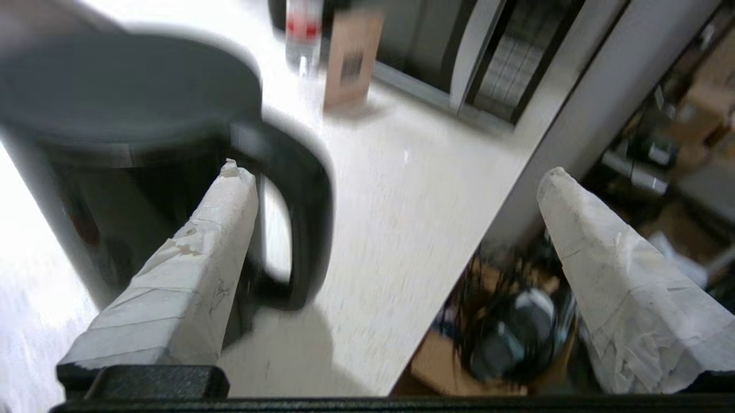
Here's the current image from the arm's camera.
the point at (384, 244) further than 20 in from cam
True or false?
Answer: false
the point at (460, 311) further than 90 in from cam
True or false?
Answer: false
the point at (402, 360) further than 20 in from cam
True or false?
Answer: false
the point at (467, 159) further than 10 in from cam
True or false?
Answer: true
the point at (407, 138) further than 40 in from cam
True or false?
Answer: false
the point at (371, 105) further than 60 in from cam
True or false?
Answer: false
